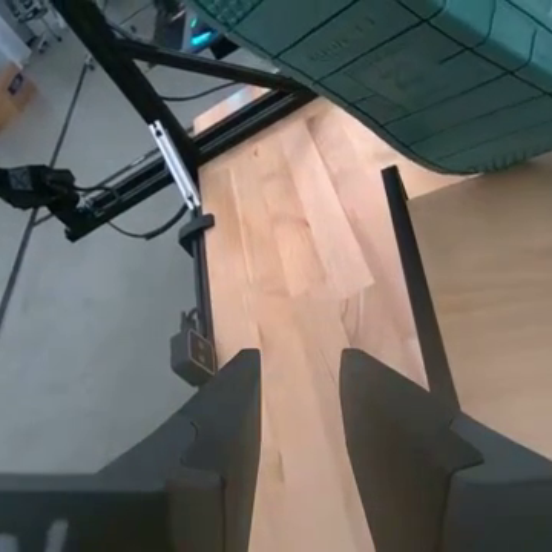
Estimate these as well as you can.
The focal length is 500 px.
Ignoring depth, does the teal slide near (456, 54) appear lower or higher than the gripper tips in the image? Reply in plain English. The teal slide near (456, 54) is higher in the image.
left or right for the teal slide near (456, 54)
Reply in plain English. From the hand's current position, the teal slide near (456, 54) is to the right.
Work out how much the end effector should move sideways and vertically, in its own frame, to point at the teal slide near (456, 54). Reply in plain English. To center the teal slide near (456, 54) on the tool axis, the gripper moves 8.2 centimeters right and 7.3 centimeters up.
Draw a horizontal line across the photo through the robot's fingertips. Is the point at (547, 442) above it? No.
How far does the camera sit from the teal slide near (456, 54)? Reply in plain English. The z-distance from the camera to the teal slide near (456, 54) is 23.4 centimeters.
